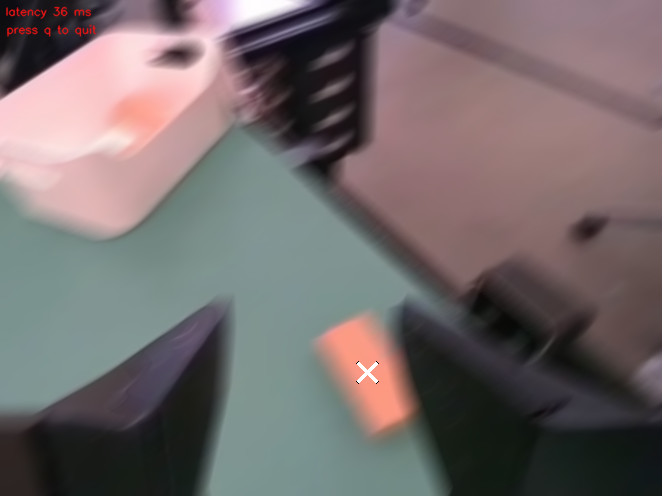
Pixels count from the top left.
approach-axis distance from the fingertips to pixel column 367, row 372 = 10.0 centimeters
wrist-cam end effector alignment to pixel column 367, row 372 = right: 4.0 centimeters, then down: 8.2 centimeters
